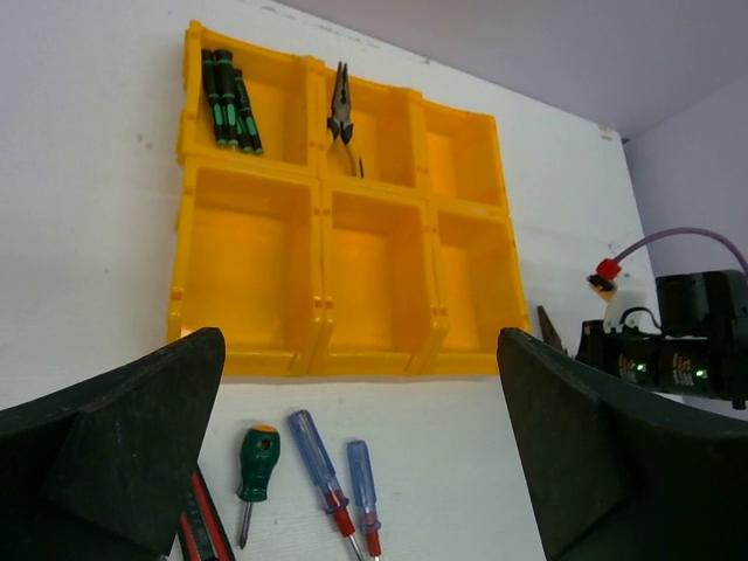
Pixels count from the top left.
<question>Would cropping away the left half of this picture keep the slim black green-banded driver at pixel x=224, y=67 in view?</question>
<answer>No</answer>
<question>From the camera's view, which side of the gripper, right or left, is the same side the slim black green-banded driver is on?</question>
<answer>Left</answer>
